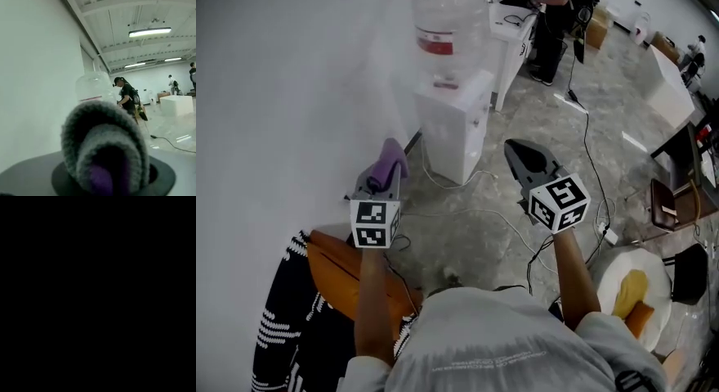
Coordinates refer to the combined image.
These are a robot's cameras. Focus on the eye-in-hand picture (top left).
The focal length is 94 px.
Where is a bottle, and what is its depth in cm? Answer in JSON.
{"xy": [95, 84], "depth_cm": 57.8}
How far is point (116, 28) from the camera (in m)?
2.138
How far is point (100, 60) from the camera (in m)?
3.561
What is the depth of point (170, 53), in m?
4.118
